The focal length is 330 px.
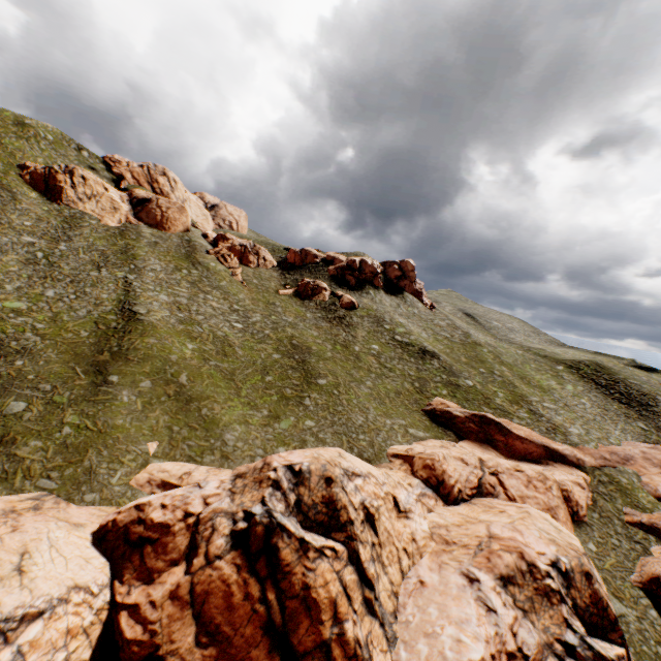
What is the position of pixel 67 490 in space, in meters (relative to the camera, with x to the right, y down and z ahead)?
(-16.90, 10.26, 21.25)

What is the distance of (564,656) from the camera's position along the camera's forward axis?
1688 centimetres

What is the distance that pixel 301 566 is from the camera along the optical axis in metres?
17.0

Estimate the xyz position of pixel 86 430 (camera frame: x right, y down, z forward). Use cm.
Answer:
(-1847, 753, 2498)

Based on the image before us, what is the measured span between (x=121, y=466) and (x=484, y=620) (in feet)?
80.3

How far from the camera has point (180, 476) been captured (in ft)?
78.7

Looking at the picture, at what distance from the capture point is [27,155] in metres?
58.3

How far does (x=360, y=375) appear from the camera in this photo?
4347cm

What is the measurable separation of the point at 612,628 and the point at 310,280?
55487 mm

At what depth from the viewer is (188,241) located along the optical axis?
195 feet

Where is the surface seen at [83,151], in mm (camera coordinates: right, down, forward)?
(-52297, -37885, 69875)

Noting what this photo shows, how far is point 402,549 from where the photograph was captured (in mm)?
21688

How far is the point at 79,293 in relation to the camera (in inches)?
1508

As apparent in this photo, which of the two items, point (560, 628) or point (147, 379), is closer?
point (560, 628)

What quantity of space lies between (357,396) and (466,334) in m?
35.8

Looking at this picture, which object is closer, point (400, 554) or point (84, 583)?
point (84, 583)

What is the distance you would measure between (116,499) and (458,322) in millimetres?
65658

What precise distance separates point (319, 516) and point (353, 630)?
5.28 m

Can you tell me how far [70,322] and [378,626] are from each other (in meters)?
37.6

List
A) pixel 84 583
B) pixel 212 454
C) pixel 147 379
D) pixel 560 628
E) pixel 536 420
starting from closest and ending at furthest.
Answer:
pixel 84 583
pixel 560 628
pixel 212 454
pixel 147 379
pixel 536 420

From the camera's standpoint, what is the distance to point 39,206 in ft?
161

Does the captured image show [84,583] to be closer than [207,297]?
Yes

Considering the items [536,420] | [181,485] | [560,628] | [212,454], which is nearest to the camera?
[560,628]
